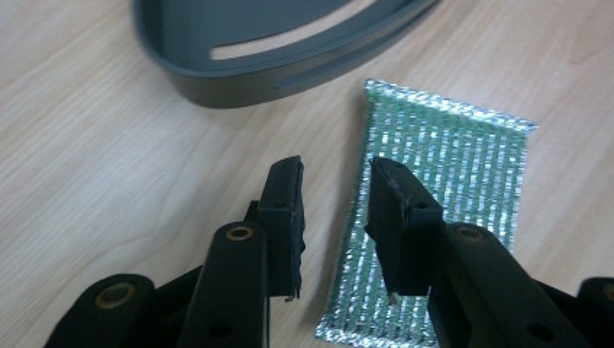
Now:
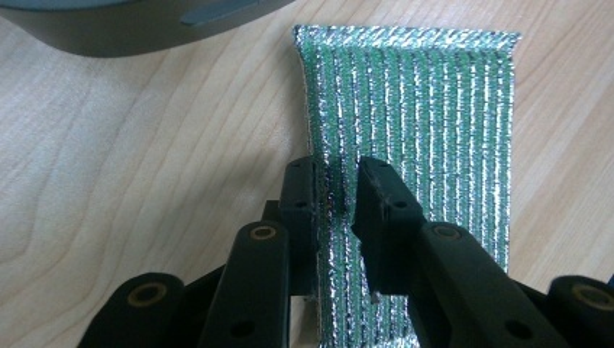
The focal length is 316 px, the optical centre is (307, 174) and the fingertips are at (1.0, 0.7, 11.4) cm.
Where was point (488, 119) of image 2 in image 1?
[500, 177]
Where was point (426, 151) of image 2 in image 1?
[443, 185]
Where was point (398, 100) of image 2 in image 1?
[428, 142]
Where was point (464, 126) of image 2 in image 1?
[478, 176]
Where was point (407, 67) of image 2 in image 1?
[440, 123]
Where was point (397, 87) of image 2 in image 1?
[429, 134]
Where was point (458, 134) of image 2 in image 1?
[471, 180]
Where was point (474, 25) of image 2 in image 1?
[495, 107]
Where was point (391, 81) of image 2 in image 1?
[425, 129]
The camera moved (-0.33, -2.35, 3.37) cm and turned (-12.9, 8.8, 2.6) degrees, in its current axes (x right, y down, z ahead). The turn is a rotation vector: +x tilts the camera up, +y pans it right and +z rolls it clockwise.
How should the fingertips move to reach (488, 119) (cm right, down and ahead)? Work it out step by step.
In image 1: (500, 177)
Lens distortion: small
Without the rotation = (500, 177) rotated by (12.9, -8.8, -2.6) degrees = (441, 100)
Parallax in x = 441 - 488 = -47 px
Pixels from centre = 441 - 307 = 134 px
Depth = (focal length * move right - pixels from centre * move ahead) / parallax = (316 * (-0.33) - 134 * 3.37) / (-47) = (-104.28 - 451.58) / (-47) = -555.86 / (-47) = 11.8 cm
Right of the camera = (x - centre x) * depth / focal length = (488 - 307) * 11.8 / 316 = 6.8 cm
Down from the camera = (y - centre y) * depth / focal length = (119 - 174) * 11.8 / 316 = -2.1 cm
From the fingertips = (right, down, depth) - fingertips = (6.8, -2.1, 11.8) - (1.0, 0.7, 11.4) = (5.8, -2.8, 0.4) cm
Is that point where the fingertips would close? no
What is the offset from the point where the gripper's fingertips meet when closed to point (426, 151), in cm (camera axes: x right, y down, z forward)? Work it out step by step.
In image 1: (443, 185)
Lens distortion: small
Without the rotation = (443, 185) rotated by (12.9, -8.8, -2.6) degrees = (389, 109)
Parallax in y = 109 - 151 = -42 px
Pixels from centre = 109 - 174 = -65 px
Depth = (focal length * move down - pixels from centre * move ahead) / parallax = (316 * (-2.35) - (-65) * 3.37) / (-42) = (-742.6 - (-219.05)) / (-42) = -523.55 / (-42) = 12.5 cm
Right of the camera = (x - centre x) * depth / focal length = (426 - 307) * 12.5 / 316 = 4.7 cm
Down from the camera = (y - centre y) * depth / focal length = (151 - 174) * 12.5 / 316 = -0.9 cm
From the fingertips = (right, down, depth) - fingertips = (4.7, -0.9, 12.5) - (1.0, 0.7, 11.4) = (3.7, -1.6, 1.1) cm
Is that point where the fingertips would close? no
